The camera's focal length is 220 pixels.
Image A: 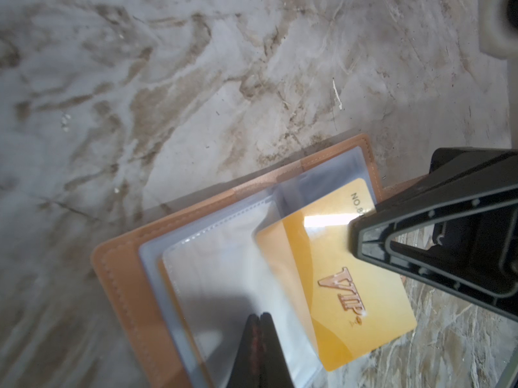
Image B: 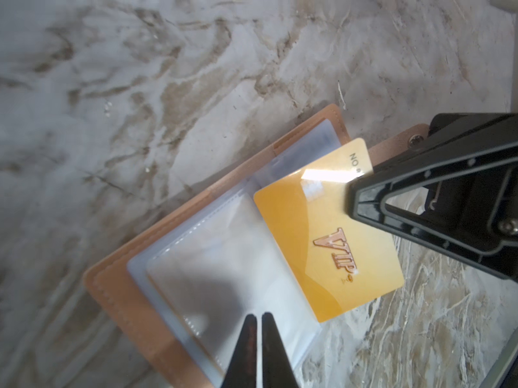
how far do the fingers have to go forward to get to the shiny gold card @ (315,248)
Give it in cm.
2.8

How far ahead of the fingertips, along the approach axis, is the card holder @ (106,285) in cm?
0.5

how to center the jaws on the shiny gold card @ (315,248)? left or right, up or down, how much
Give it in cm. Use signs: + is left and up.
-3.0, 1.9

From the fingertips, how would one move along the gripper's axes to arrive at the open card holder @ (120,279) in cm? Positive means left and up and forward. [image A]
5.2, 2.6, 0.2

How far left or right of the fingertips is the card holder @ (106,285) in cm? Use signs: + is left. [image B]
6.1

